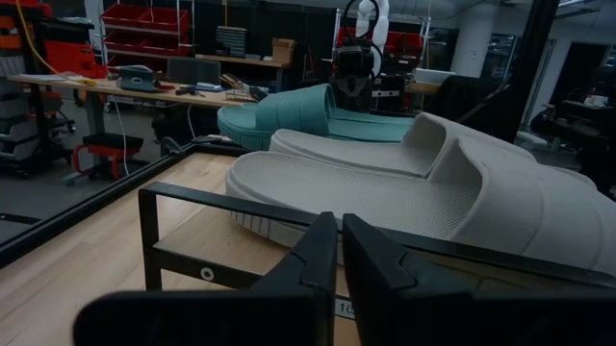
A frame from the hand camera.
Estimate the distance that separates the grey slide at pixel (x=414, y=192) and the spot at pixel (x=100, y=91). roughly 2.49 m
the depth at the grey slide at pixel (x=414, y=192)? roughly 0.20 m
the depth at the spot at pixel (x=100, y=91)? roughly 2.11 m
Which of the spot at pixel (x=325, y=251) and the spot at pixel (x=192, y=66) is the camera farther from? the spot at pixel (x=192, y=66)
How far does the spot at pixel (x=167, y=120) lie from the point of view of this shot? roughly 2.67 m
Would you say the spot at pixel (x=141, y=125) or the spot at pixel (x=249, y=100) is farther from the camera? the spot at pixel (x=141, y=125)
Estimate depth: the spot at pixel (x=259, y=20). roughly 4.68 m
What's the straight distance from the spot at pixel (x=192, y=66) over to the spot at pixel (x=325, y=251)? roughly 3.12 m
